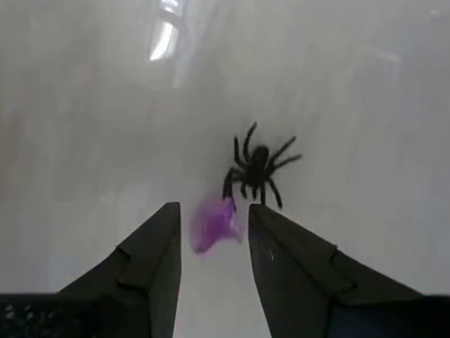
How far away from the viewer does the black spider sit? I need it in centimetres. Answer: 13.8 centimetres
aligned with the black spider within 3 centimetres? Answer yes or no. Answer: yes
